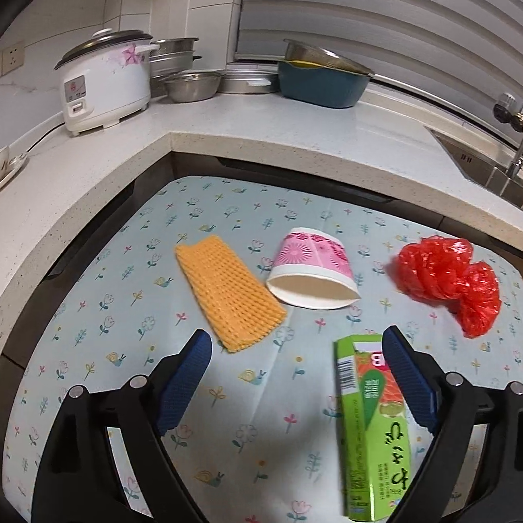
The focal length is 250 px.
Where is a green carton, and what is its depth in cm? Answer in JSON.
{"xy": [369, 423], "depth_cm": 14.9}
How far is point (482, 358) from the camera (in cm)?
21.3
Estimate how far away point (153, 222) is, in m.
0.304
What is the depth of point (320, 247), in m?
0.255
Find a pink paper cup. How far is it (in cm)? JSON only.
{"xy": [314, 268], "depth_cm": 22.6}
